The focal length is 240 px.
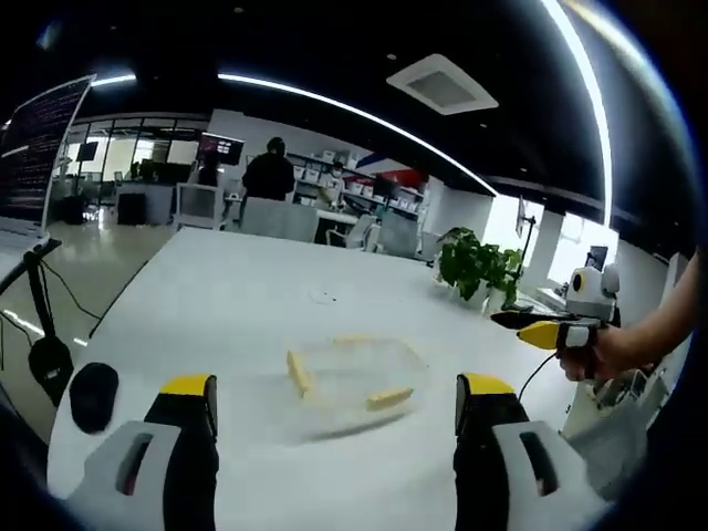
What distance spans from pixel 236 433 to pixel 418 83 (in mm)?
3006

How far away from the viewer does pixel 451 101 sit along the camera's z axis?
206.5 cm

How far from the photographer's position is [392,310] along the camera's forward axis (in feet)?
2.066

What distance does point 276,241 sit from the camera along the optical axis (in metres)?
1.028

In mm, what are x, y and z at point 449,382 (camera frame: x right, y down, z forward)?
(187, 210, 365)

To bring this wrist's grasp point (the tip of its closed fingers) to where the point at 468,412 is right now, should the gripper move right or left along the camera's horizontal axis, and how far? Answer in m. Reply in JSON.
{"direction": "right", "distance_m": 0.048}

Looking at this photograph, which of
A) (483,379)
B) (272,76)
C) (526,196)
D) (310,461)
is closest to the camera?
(483,379)

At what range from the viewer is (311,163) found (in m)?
4.818

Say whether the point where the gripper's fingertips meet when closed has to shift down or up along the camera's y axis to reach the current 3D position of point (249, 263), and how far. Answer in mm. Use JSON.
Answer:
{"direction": "up", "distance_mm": 63}

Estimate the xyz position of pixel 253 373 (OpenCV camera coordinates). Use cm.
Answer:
(-13.0, 14.6, 28.3)

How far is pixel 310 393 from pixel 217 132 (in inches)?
213.27

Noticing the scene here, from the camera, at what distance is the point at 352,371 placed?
1.150ft

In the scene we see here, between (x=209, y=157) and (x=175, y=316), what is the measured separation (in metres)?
2.334

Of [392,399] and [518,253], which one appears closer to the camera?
[392,399]

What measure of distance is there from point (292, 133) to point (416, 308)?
16.719 feet

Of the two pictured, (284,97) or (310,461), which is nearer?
(310,461)

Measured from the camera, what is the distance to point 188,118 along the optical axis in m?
3.477

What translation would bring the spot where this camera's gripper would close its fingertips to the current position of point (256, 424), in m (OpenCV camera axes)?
(-0.100, 0.125, 0.082)

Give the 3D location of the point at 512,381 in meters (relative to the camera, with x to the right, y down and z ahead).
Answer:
(0.373, 0.256, 0.387)

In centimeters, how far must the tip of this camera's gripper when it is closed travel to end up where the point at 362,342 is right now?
22.4

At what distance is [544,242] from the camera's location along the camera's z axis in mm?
4024

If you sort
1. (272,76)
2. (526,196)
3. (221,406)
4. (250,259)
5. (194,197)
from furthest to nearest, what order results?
(526,196), (272,76), (194,197), (250,259), (221,406)

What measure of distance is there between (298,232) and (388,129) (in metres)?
4.032

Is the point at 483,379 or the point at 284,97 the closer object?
the point at 483,379

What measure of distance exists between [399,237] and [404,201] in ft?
10.729

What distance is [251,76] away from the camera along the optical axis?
96.76 inches

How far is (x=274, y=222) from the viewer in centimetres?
139.5
